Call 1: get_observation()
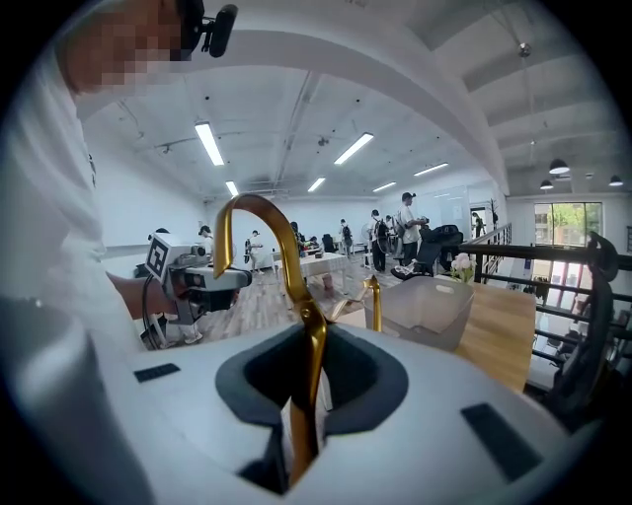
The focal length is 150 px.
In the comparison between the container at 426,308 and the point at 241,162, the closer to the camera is the container at 426,308.
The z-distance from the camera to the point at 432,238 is two hundred sixteen centimetres.
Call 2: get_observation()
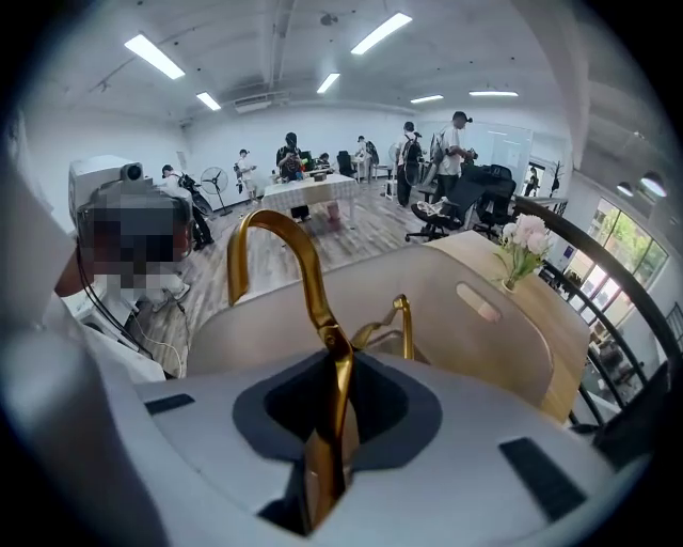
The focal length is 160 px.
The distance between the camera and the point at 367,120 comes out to three hundred eighty-nine centimetres.
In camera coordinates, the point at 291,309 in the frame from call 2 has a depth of twenty centimetres.
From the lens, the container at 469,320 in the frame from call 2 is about twenty centimetres away.
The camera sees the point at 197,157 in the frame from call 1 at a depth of two hundred fifty-three centimetres.
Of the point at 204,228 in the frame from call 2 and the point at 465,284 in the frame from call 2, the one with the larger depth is the point at 204,228 in the frame from call 2.
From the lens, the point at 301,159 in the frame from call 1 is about three hundred eighty-seven centimetres away.
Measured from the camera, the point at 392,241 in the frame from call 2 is two hundred sixteen centimetres away.
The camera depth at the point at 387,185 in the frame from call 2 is three hundred sixty-four centimetres.
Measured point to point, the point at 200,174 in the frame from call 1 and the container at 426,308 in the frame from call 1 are five hundred seven centimetres apart.
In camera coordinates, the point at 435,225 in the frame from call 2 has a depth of one hundred eighty-one centimetres.
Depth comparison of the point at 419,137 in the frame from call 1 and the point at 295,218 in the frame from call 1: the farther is the point at 295,218 in the frame from call 1.
